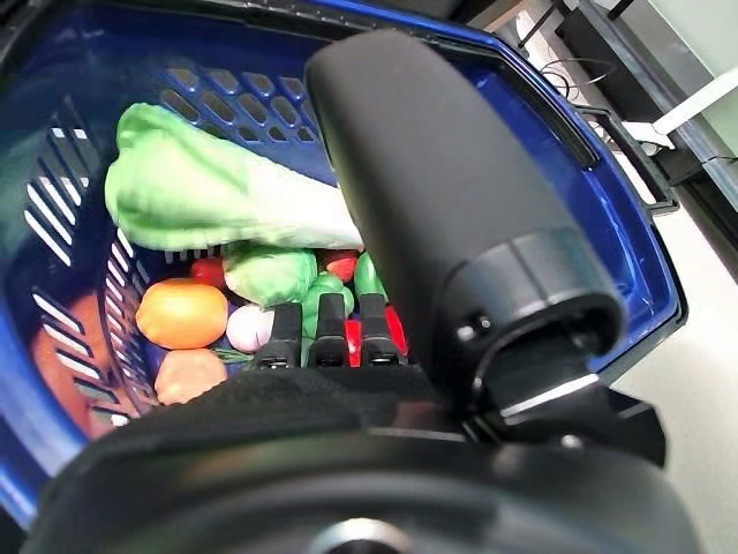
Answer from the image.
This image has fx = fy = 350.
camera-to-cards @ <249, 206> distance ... not found
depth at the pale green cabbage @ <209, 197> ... 26.5cm
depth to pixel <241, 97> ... 29.2cm
